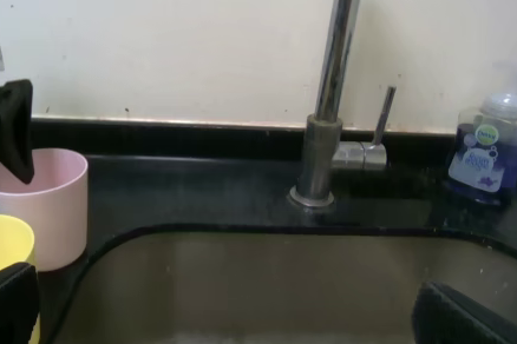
the faucet located at column 311, row 193 lateral displacement relative to the gripper (metres; count right as positive)	0.062
the soap bottle located at column 496, row 137 distance from fingertips (metres)	0.346
the faucet located at column 311, row 193 along-axis offset from the jaw tips (metres)	0.211
